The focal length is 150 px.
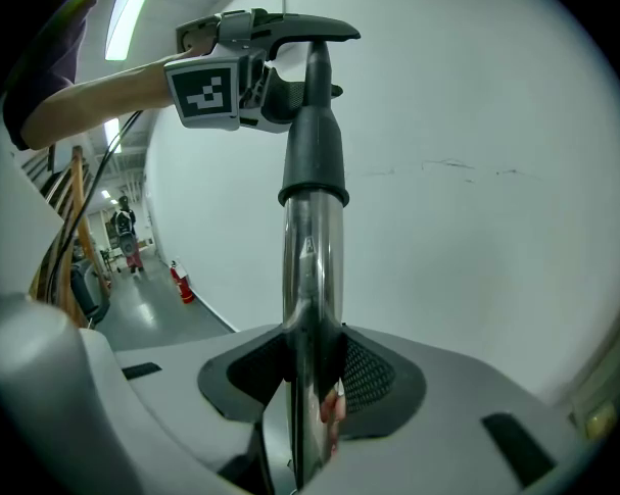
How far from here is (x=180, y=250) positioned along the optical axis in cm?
111.6

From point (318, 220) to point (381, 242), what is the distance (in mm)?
231

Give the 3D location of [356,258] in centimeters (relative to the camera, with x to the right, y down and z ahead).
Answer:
(10.0, 2.4, 32.0)

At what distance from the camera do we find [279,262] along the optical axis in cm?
45.3

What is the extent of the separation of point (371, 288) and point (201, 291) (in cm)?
128.4

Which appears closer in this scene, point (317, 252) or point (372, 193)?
point (317, 252)

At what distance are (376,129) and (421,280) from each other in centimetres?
29.7

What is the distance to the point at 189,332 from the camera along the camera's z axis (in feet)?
3.127

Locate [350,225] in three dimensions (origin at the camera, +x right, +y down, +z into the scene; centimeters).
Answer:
(8.4, -4.6, 30.7)

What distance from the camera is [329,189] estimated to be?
0.095 m

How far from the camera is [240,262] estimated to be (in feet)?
1.897

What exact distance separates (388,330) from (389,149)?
0.387 m

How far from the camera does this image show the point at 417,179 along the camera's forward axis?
0.214 meters

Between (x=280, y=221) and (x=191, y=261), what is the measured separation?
0.996 metres

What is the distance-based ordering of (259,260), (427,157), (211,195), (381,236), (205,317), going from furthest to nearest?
(205,317), (211,195), (259,260), (381,236), (427,157)

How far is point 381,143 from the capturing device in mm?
225

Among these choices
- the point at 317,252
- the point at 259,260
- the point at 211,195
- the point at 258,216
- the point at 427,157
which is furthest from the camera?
the point at 211,195

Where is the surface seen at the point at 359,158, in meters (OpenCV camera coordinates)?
(0.091, -0.166, 0.255)

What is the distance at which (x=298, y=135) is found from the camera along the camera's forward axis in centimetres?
10.0

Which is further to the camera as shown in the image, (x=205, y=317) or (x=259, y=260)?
(x=205, y=317)

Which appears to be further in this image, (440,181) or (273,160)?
(273,160)

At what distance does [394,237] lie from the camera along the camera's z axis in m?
0.265

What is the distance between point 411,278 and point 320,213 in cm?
27.3
